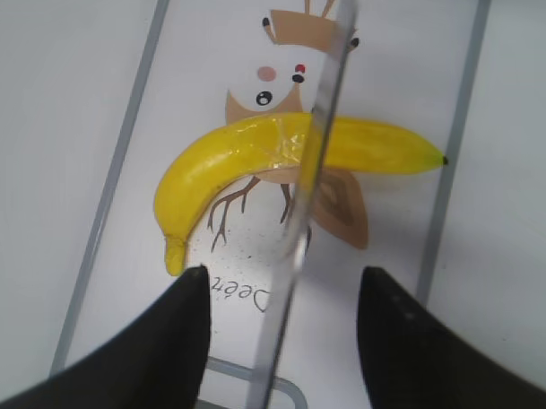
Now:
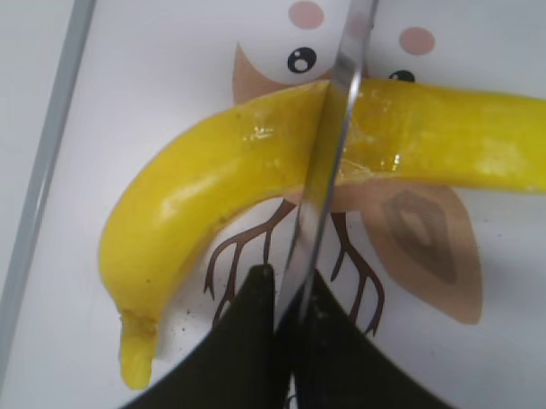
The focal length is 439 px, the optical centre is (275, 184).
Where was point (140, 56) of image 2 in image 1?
[175, 97]
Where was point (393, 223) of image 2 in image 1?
[316, 190]
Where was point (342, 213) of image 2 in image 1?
[287, 184]
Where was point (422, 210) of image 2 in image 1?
[333, 182]
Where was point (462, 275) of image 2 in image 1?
[356, 221]
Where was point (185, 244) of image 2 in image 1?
[195, 192]
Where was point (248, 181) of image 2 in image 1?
[228, 159]
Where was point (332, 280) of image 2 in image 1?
[281, 222]
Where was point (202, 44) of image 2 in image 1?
[209, 90]
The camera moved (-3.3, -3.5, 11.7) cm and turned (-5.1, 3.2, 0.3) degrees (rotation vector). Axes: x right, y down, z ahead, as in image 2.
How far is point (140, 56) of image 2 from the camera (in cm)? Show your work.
In image 1: (175, 97)
Lens distortion: small
Without the rotation = (175, 97) rotated by (5.1, -3.2, -0.3) degrees = (146, 55)
Parallax in x = 146 - 140 = 6 px, too small to triangulate
Depth ~ 15.8 cm
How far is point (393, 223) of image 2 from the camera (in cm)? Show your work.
In image 1: (316, 190)
Lens distortion: small
Without the rotation = (316, 190) rotated by (5.1, -3.2, -0.3) degrees = (291, 151)
Parallax in x = 291 - 393 = -102 px
Pixels from centre = 291 - 275 = 16 px
Depth = (focal length * move right - pixels from centre * move ahead) / parallax = (439 * (-3.3) - 16 * 11.7) / (-102) = (-1448.7 - 187.2) / (-102) = -1635.9 / (-102) = 16.0 cm
